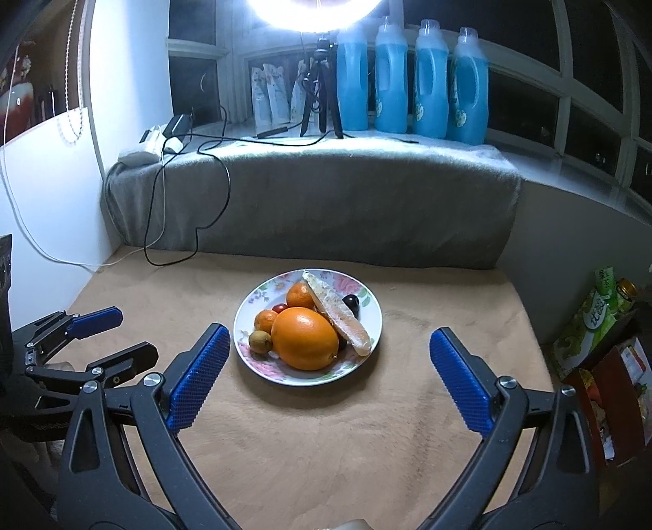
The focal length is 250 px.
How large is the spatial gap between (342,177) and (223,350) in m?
0.290

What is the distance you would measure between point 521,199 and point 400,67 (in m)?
0.365

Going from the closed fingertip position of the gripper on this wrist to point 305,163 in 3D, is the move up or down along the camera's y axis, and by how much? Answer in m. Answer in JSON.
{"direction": "up", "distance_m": 0.168}

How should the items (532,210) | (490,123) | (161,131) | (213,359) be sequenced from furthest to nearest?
1. (490,123)
2. (161,131)
3. (532,210)
4. (213,359)

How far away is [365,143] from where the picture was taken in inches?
13.33

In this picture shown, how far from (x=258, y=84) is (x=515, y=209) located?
0.810 meters

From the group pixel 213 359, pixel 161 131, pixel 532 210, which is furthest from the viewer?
pixel 161 131

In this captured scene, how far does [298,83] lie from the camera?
672 mm

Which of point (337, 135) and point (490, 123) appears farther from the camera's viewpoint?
point (490, 123)

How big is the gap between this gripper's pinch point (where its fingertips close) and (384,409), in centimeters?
15.8

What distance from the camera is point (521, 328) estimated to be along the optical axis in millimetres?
267

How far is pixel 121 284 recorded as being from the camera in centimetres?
38.5

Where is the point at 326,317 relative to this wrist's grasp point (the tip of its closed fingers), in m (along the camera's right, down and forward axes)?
(-0.002, 0.027, 0.135)

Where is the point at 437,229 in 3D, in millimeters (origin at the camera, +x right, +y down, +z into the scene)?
(166, -44, 356)

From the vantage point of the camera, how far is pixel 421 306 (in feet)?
1.088

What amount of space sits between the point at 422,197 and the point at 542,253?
27.6 centimetres

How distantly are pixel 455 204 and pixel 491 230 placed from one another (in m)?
0.076

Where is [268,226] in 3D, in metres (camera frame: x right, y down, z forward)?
(-0.098, -0.053, 0.406)

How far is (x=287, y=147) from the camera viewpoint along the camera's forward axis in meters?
0.346

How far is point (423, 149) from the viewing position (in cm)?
32.5

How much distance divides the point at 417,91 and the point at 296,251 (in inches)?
17.98

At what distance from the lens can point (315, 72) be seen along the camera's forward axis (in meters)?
0.361

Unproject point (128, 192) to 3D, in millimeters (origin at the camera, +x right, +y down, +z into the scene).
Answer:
(-425, -140, 400)

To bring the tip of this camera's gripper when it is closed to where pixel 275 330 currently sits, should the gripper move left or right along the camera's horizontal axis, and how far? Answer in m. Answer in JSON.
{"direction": "left", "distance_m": 0.055}

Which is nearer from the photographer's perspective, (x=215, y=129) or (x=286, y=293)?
(x=286, y=293)

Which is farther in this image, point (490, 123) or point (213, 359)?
point (490, 123)

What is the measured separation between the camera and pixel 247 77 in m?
0.876
